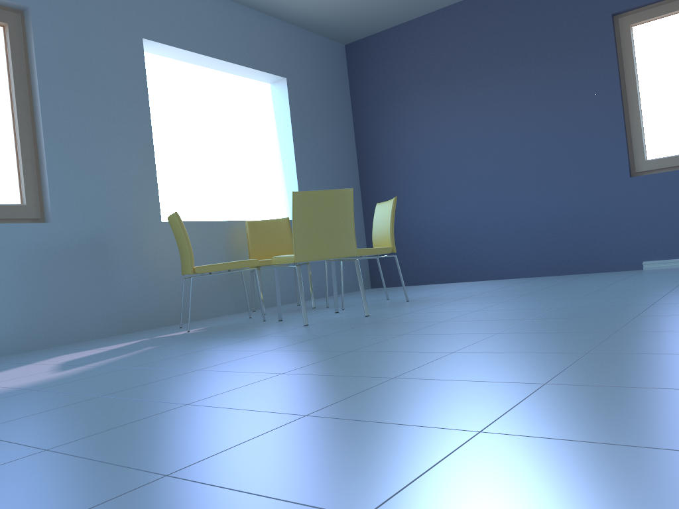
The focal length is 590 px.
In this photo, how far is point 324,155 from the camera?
555 cm

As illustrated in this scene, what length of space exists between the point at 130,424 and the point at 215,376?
52 centimetres

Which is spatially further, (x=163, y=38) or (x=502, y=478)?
(x=163, y=38)

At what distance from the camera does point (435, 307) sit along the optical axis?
10.8ft

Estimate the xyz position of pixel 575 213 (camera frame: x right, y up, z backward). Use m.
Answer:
(1.91, 0.33, -4.75)

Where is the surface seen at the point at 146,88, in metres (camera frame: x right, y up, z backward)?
(-1.32, 1.13, -4.02)

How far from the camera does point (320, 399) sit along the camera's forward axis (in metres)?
1.36

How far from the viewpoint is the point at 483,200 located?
5.21 m

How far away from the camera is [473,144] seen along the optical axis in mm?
5235

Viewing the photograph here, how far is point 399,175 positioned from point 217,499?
5.05 metres

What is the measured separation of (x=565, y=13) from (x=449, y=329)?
3.55 metres

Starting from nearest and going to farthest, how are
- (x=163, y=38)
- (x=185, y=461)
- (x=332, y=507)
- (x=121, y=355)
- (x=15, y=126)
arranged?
(x=332, y=507), (x=185, y=461), (x=121, y=355), (x=15, y=126), (x=163, y=38)

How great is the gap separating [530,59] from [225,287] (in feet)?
10.2

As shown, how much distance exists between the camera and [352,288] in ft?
18.7

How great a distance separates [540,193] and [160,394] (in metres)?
4.03

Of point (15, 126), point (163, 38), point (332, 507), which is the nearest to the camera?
point (332, 507)

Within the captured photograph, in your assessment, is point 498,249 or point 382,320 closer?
point 382,320

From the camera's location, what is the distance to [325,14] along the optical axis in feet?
17.1

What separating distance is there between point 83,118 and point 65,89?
19cm

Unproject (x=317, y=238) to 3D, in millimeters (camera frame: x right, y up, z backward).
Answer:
(-114, 86, -3120)

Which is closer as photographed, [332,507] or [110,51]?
[332,507]

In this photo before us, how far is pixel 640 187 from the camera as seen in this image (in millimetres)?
4458

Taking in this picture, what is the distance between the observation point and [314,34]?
5.60 metres
